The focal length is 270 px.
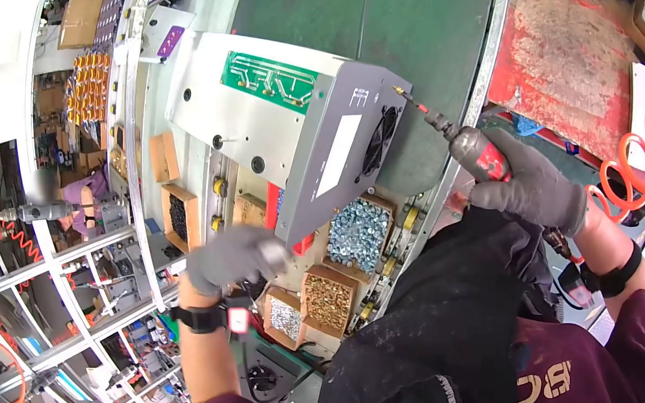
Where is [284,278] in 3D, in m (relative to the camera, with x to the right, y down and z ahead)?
(-0.128, 0.259, 0.877)

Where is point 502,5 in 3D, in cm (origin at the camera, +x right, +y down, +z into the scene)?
(31.4, -34.1, 30.1)

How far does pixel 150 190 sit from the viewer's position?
1086mm

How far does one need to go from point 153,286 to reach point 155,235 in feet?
1.05

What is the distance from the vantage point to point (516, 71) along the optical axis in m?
0.34

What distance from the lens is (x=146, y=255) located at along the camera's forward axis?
0.69m

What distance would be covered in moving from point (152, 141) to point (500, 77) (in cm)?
111.7

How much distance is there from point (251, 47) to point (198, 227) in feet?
2.28

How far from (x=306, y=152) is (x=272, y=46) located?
0.24m

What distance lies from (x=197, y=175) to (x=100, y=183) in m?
1.28

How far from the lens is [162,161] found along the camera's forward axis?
0.91 meters

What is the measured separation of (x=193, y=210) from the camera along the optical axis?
864 mm

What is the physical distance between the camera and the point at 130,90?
0.45m

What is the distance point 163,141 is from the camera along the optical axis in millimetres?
862

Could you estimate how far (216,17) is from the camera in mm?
624

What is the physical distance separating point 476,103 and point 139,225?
2.761 ft

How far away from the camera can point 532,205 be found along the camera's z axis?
19.4cm

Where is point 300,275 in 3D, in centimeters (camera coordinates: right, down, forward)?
(-7.0, 23.3, 83.7)
